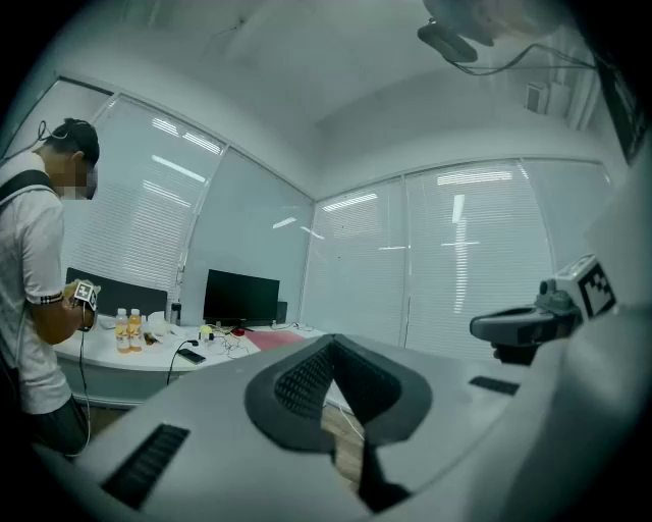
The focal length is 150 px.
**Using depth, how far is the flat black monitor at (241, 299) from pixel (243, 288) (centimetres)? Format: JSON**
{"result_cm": 9.1}

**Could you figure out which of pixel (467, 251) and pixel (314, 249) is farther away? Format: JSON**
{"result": "pixel (314, 249)"}

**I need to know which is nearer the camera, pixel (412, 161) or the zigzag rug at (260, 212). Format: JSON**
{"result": null}

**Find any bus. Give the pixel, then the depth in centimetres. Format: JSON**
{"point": null, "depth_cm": null}

